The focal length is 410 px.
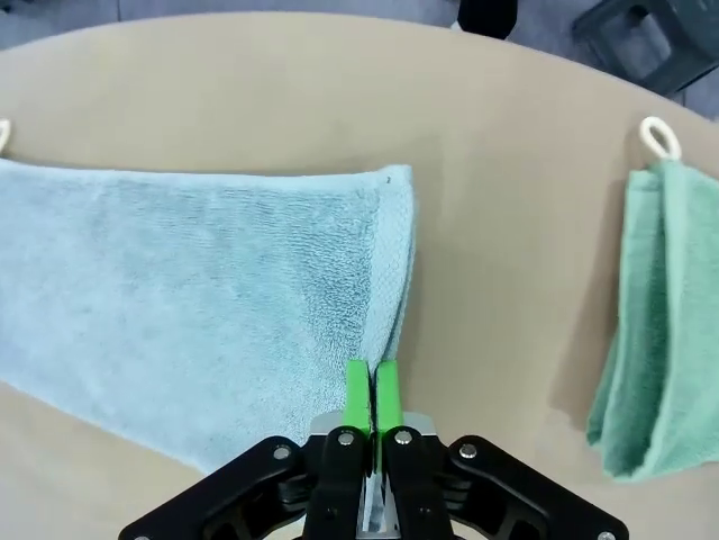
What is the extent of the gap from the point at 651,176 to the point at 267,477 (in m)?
0.219

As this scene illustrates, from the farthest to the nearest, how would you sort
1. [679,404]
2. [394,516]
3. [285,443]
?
[679,404] → [285,443] → [394,516]

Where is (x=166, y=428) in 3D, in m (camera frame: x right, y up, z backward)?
(-0.113, -0.087, -0.208)

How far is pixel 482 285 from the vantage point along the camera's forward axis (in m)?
0.202

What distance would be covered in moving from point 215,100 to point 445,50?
12.7 centimetres

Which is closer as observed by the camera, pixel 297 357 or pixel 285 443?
pixel 285 443

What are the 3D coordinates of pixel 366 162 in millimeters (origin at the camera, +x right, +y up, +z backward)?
(3, 58, -198)

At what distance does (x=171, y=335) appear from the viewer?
20.0 cm

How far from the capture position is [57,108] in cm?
21.0

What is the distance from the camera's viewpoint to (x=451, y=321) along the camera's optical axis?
20.6cm

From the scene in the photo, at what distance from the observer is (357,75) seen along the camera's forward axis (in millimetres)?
193

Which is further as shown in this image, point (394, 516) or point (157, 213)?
point (157, 213)

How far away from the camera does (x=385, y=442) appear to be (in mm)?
104

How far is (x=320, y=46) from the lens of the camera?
192 mm

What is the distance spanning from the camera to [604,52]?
0.886 meters

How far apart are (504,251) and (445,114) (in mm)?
76

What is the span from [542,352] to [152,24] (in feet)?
1.002

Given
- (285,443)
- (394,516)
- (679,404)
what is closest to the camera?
(394,516)

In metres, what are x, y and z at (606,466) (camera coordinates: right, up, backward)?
(0.128, -0.097, -0.169)

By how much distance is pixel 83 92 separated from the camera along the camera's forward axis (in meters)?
0.207

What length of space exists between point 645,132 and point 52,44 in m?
0.405

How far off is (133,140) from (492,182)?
206mm

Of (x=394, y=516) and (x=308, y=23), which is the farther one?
(x=308, y=23)
